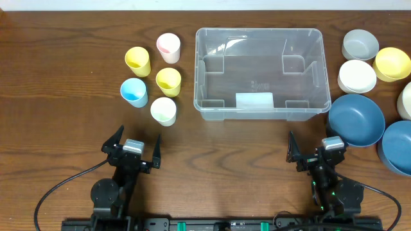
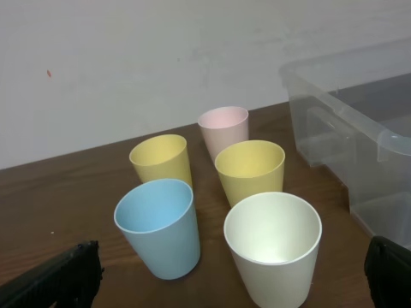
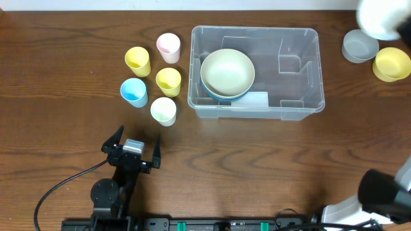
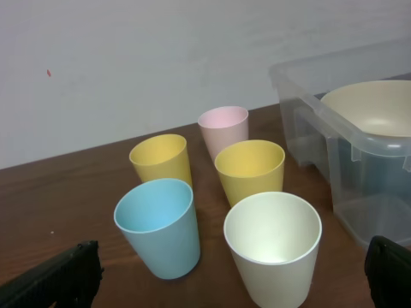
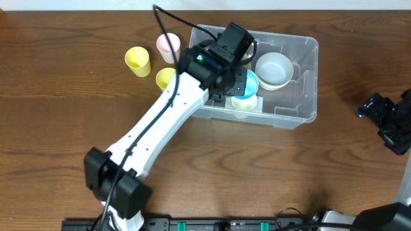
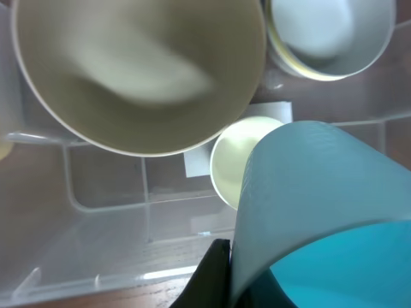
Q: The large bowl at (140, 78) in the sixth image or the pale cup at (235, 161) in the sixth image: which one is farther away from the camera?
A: The pale cup
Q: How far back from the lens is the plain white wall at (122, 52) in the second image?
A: 54.3 cm
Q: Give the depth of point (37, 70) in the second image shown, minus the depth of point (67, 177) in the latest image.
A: 25.4 cm
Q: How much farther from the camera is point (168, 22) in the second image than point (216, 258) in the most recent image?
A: 44.9 cm
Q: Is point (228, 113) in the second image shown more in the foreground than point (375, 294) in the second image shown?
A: No
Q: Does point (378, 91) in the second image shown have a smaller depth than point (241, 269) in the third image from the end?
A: No
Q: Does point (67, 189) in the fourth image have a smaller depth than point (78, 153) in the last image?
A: No
